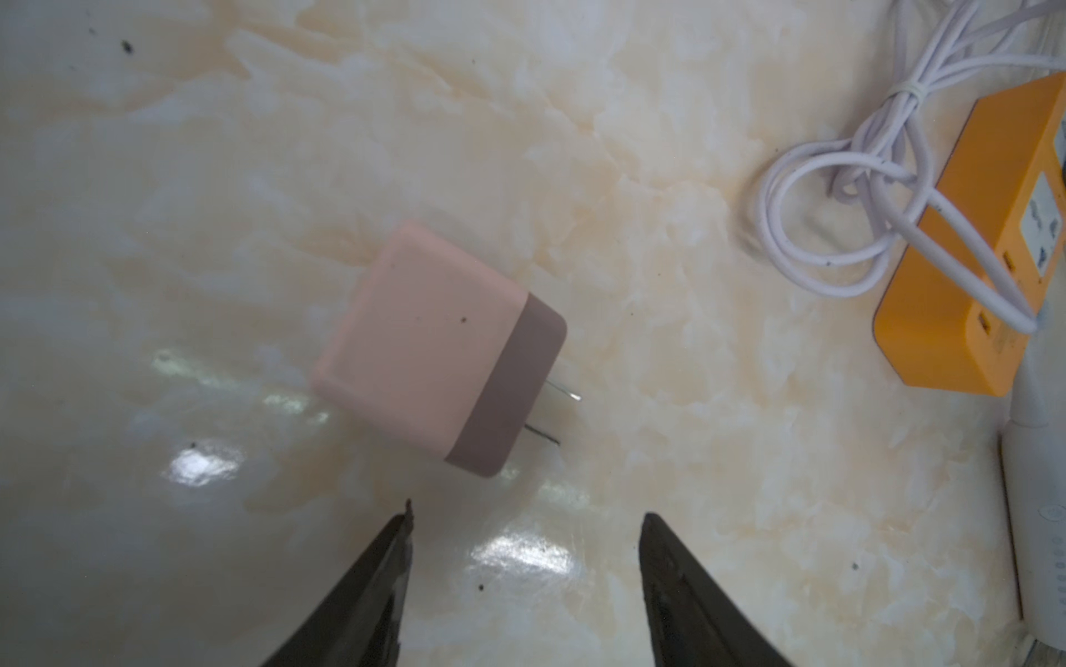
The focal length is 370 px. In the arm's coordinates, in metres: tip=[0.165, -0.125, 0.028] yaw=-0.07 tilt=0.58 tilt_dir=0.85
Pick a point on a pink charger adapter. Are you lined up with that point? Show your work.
Pink charger adapter: pixel (442, 351)
Spot straight below the gripper: (505, 502)
Gap right in the image ≈ -0.022 m
Gap up in the image ≈ 0.046 m
Image right, in the arm's axes = (cos(yaw), sin(yaw)) = (cos(-0.07), sin(-0.07)) = (0.998, -0.070)
Image up, in the arm's axes = (-sin(yaw), cos(yaw)) = (0.070, 0.998)
Move = gap right × image right + gap up × image up = -0.022 × (0.998, -0.070) + 0.046 × (0.070, 0.998) = (-0.019, 0.047) m
Target = tip + move = (0.165, -0.125) + (-0.019, 0.047) = (0.146, -0.078) m
Length of the move = √((-0.019)² + 0.047²) = 0.051 m
Lined up (within 0.02 m)? 0.051 ≥ 0.02, so no
